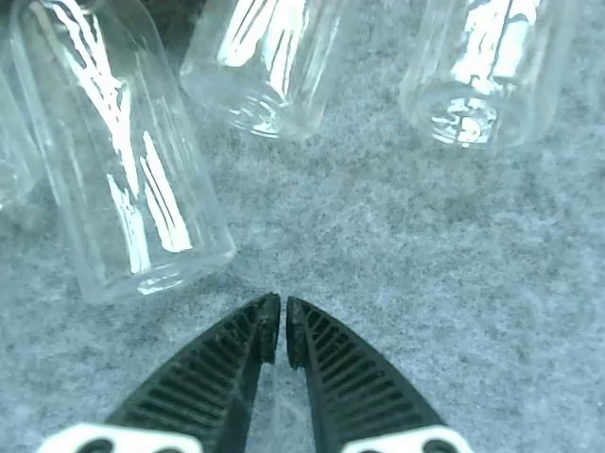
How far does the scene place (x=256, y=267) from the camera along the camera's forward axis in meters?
0.138

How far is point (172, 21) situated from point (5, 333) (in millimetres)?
120

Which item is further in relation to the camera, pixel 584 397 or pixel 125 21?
pixel 125 21

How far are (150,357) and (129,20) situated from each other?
0.118 meters

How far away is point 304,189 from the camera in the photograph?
0.141 meters

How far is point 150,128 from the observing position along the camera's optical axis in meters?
0.147

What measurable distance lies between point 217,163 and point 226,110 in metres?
0.018

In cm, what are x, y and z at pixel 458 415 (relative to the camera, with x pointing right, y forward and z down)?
(4.4, 12.9, 5.7)

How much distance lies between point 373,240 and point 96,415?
10.3 centimetres

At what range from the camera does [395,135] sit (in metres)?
0.143

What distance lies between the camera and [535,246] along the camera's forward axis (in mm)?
135

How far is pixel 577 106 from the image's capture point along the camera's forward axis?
141mm

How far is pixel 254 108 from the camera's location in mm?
145

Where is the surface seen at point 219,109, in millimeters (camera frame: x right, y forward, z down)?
(-32, 145, -40)

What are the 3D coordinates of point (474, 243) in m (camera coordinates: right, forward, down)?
(0.052, 0.137, 0.005)

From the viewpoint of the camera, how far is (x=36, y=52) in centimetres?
15.1

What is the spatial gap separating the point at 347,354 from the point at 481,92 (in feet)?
0.325

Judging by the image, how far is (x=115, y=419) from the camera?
0.268 ft

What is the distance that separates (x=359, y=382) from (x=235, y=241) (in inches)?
2.60

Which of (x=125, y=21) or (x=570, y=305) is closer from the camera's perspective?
(x=570, y=305)
